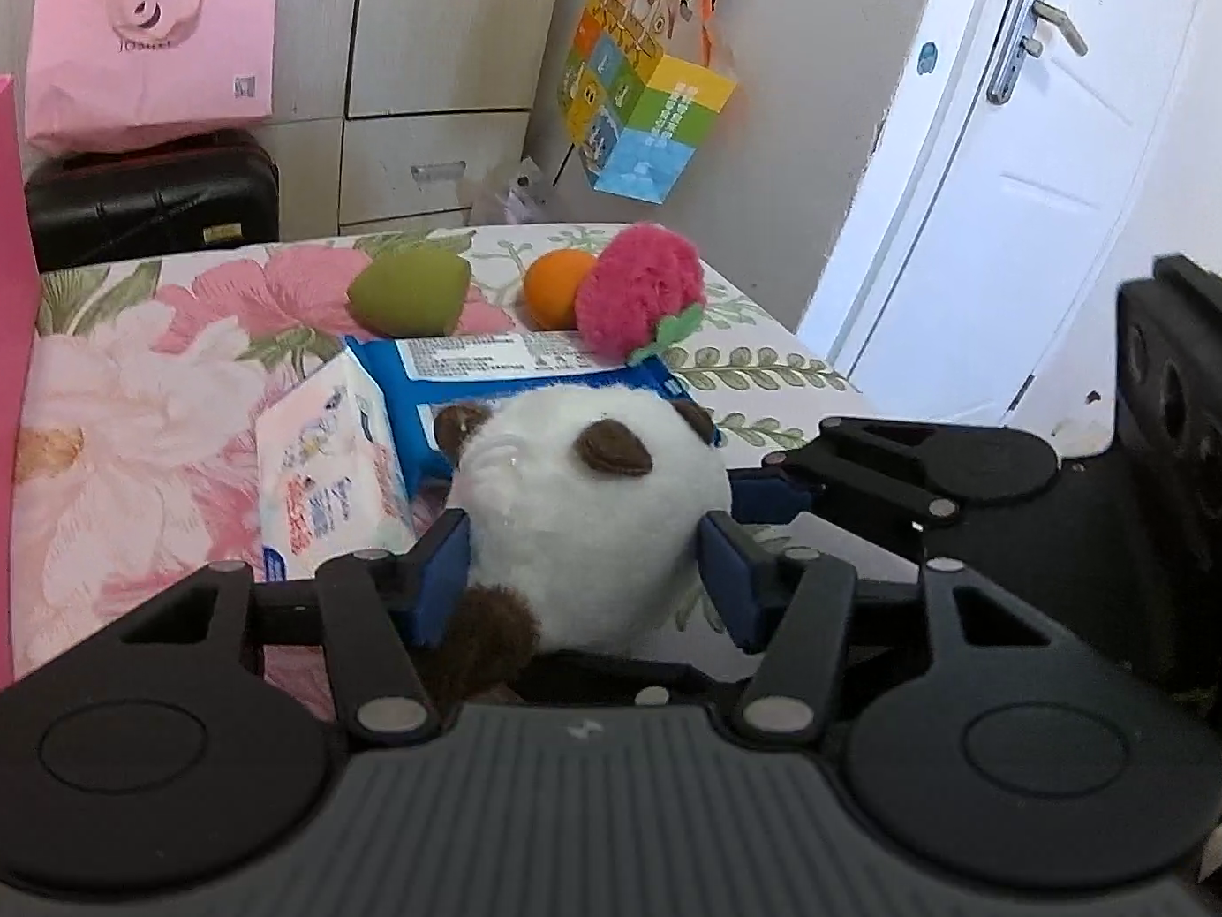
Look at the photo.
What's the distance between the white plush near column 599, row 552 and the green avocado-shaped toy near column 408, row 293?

~16.3 cm

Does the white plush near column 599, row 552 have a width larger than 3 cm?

yes

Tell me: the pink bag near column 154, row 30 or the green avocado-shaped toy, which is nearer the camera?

the green avocado-shaped toy

